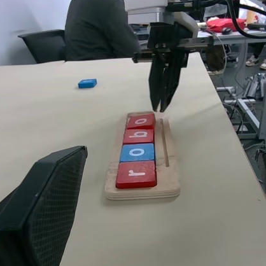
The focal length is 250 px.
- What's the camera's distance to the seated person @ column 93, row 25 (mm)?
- 1039 millimeters.
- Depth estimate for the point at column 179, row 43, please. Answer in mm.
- 261 millimeters.
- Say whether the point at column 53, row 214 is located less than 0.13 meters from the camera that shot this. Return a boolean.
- True
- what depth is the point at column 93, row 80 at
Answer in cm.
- 48.1 centimeters.
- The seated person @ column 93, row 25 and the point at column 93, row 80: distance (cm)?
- 65.9 centimeters.
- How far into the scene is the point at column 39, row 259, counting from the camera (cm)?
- 6.3 centimeters.
